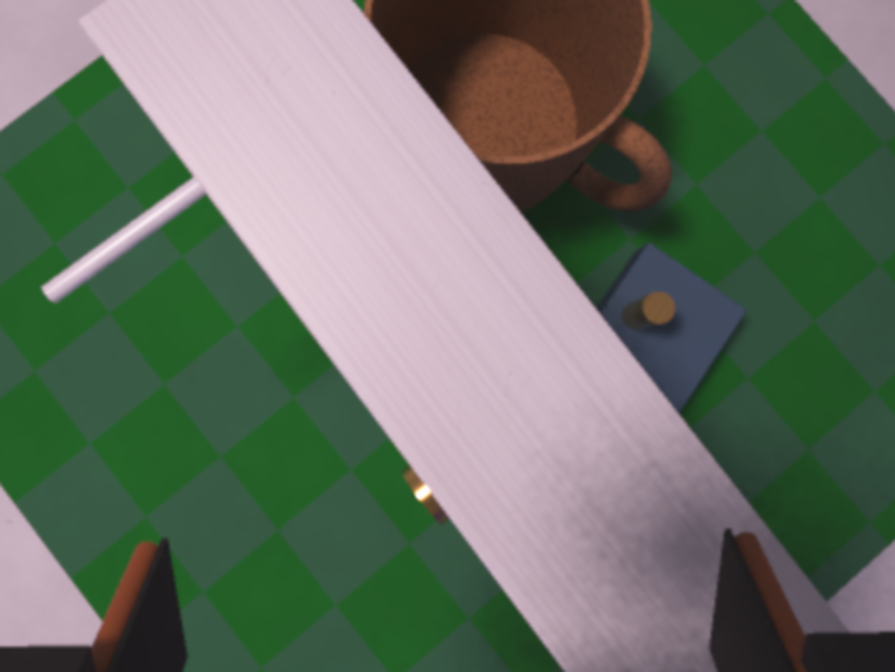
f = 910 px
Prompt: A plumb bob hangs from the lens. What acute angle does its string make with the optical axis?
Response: about 4 degrees

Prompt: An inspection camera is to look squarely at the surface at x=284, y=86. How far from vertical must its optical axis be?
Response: about 0 degrees

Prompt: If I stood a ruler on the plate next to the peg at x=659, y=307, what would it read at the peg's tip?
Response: about 1.3 inches

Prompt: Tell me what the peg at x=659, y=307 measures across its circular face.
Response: about 0.4 inches

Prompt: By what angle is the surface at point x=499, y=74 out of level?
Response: about 0 degrees

